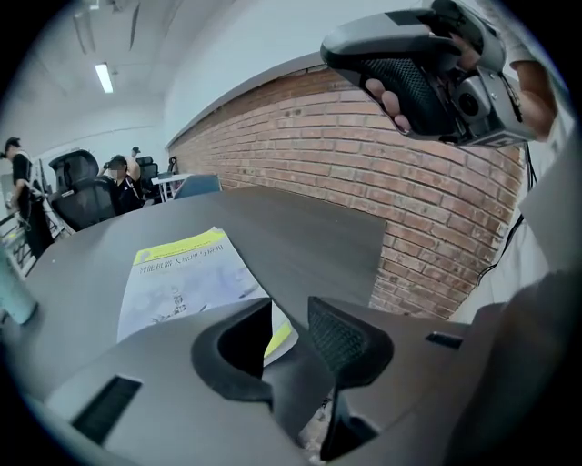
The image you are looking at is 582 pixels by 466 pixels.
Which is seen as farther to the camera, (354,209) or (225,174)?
(225,174)

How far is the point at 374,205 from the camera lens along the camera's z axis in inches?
21.95

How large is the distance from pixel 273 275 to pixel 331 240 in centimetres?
17.9

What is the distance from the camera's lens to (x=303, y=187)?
0.757 meters

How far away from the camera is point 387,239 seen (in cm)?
55.7

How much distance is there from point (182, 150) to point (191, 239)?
2924 millimetres

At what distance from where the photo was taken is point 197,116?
3.610ft

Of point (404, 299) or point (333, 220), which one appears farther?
point (404, 299)

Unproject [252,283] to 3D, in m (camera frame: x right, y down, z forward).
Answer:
(-0.051, 0.072, 0.176)

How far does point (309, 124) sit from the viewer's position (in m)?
0.609

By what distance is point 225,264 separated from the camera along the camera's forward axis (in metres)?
0.205

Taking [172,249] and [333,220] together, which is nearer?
[172,249]

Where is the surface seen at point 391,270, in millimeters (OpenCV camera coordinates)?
(498, 200, 580)

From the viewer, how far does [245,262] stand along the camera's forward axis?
0.790 feet

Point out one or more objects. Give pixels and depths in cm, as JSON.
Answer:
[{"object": "brick wall", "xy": [390, 181], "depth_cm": 48.6}, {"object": "dark grey table", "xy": [299, 238], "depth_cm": 33.5}, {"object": "book", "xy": [186, 282], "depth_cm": 16.4}]

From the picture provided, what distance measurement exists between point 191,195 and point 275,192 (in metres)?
0.763

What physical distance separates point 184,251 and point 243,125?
1.087 m

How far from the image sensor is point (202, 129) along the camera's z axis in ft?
4.274
